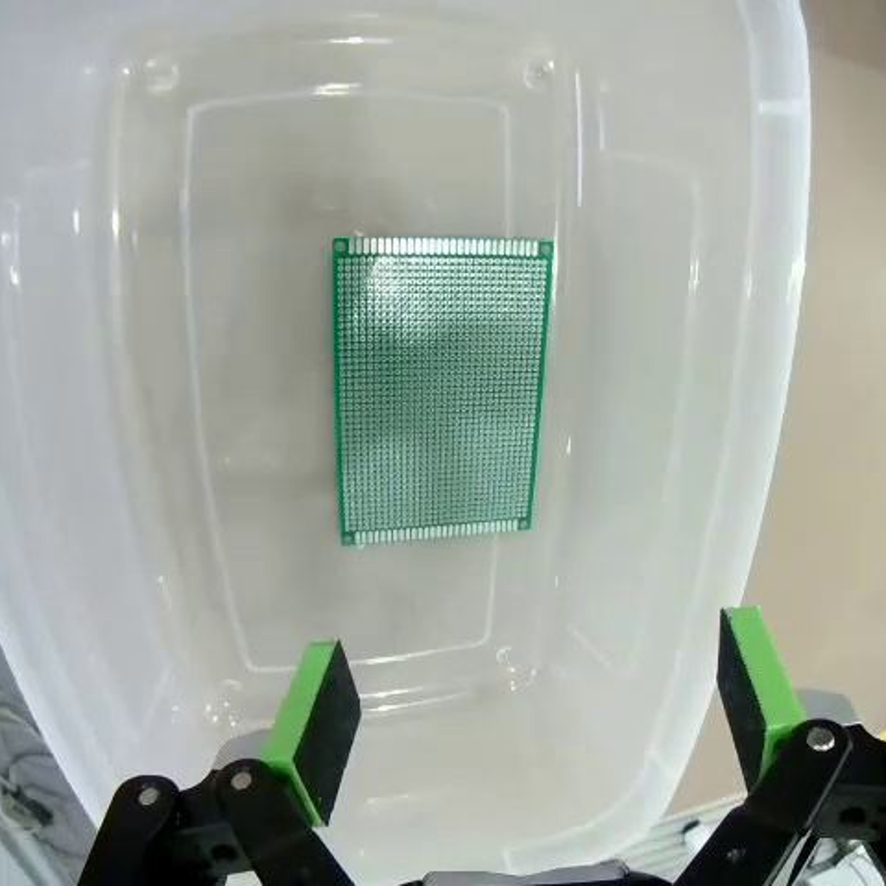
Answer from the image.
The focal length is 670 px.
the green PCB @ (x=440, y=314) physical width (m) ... 0.08
